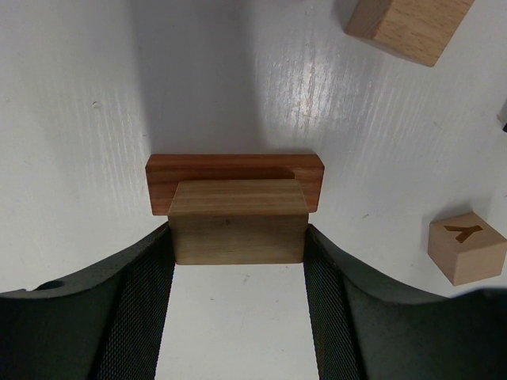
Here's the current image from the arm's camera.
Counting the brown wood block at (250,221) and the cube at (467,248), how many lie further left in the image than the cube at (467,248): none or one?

One.

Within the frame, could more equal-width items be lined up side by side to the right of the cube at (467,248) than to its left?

No.

